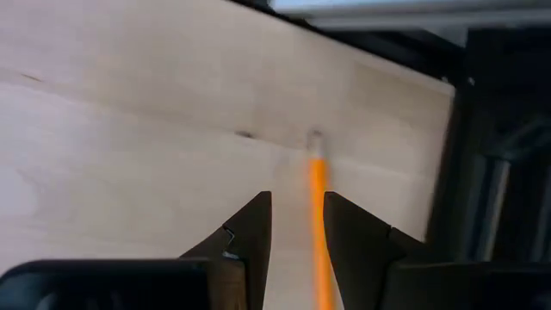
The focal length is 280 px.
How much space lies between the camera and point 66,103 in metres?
0.098

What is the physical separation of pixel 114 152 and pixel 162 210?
28mm

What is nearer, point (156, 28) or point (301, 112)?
point (156, 28)

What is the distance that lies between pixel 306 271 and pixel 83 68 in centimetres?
12.5

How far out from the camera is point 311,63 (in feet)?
0.417

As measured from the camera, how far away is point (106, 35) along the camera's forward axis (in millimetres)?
101

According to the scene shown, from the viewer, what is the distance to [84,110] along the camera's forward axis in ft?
0.328

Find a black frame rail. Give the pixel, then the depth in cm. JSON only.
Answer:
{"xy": [469, 173], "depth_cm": 15.1}

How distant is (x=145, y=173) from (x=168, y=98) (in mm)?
31

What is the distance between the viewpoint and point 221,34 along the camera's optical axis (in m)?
0.114

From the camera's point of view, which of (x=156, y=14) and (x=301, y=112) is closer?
(x=156, y=14)

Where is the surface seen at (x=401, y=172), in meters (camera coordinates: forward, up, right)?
(0.147, -0.008, 0.066)

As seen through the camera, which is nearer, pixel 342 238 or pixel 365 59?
pixel 342 238

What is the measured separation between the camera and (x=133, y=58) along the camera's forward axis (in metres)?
0.104

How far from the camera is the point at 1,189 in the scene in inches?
3.68

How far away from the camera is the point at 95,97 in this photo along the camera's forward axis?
0.101 m

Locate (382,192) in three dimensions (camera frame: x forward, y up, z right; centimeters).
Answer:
(14.4, -1.8, 5.5)
